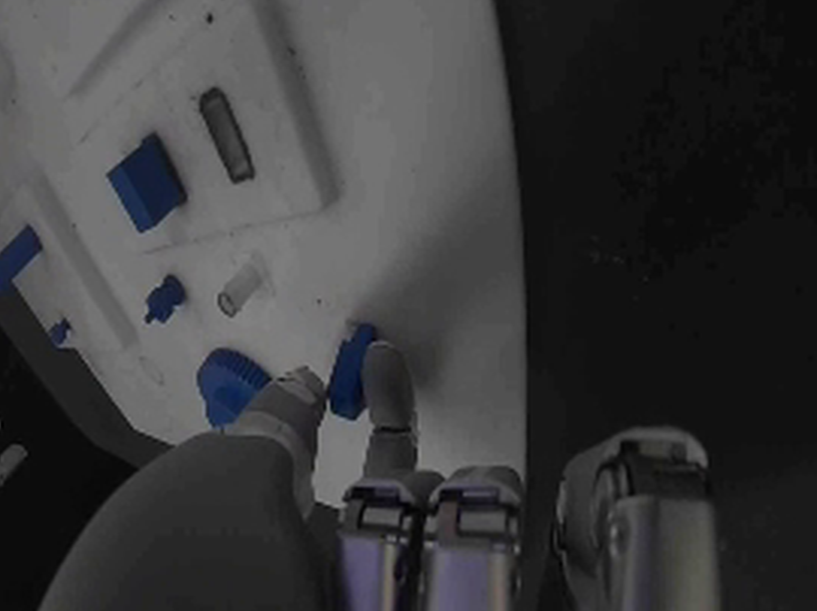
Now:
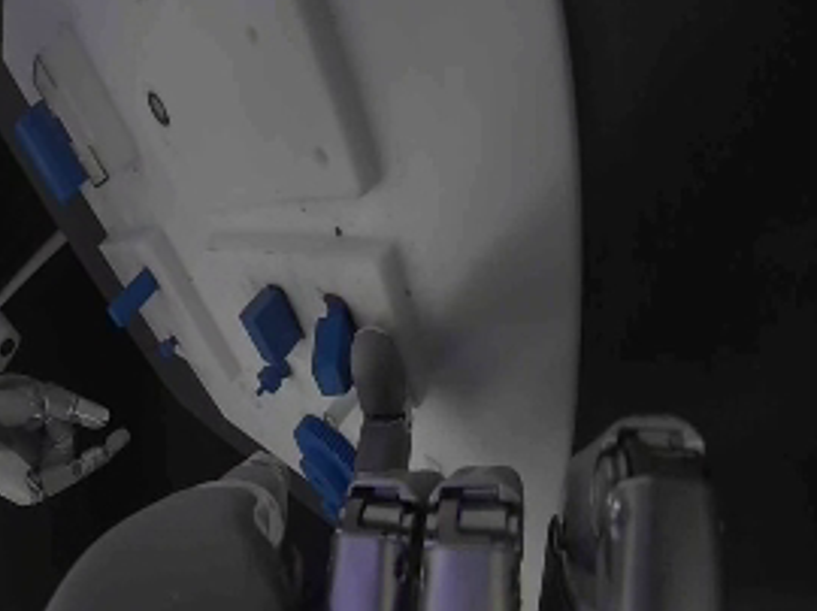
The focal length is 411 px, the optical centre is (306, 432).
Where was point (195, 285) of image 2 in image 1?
[79, 232]
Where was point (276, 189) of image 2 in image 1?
out of view
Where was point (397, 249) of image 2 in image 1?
[278, 0]
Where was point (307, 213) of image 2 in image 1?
[178, 21]
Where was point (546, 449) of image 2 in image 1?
[499, 212]
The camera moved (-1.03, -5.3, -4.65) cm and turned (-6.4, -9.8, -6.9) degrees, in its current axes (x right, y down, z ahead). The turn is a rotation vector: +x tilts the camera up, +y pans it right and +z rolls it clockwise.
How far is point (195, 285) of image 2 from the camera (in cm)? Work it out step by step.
In image 1: (79, 232)
Lens distortion: too large to triangulate
Depth ~ 26.4 cm
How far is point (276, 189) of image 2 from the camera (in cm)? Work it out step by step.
In image 1: out of view, so can't triangulate
Depth ~ 12.5 cm
